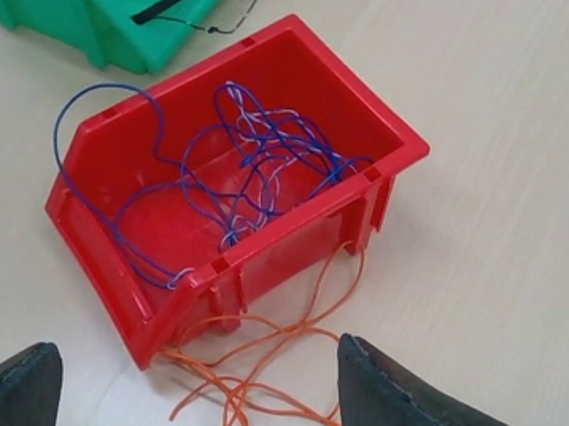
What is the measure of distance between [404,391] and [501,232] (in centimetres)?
30.5

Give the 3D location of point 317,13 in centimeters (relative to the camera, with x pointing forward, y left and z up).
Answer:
(48.8, -2.3, 14.8)

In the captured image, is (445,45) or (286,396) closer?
(286,396)

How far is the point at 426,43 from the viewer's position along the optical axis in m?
0.471

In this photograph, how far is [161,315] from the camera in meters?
0.301

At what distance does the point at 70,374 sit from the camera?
0.338 m

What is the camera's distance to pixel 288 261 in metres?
0.349

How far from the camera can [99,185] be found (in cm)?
36.6

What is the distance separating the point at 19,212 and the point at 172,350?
145mm

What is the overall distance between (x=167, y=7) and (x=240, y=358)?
0.238m

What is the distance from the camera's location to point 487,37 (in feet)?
1.556

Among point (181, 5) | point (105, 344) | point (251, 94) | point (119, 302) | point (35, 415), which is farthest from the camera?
point (181, 5)

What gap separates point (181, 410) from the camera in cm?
32.9

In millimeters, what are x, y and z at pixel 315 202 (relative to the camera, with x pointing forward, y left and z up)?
(312, -14, 4)

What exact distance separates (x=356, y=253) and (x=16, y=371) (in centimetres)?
28.4

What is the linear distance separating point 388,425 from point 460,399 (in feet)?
0.823

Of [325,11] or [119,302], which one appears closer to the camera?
[119,302]

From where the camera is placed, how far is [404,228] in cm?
39.1

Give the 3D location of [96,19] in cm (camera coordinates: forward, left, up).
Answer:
(41.8, 12.5, 12.8)

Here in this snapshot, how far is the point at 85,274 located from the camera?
1.218 ft

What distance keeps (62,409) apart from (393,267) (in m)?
0.206

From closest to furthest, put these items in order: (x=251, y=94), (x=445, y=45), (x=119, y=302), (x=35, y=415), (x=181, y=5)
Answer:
(x=35, y=415) < (x=119, y=302) < (x=251, y=94) < (x=181, y=5) < (x=445, y=45)

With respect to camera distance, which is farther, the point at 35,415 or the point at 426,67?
the point at 426,67
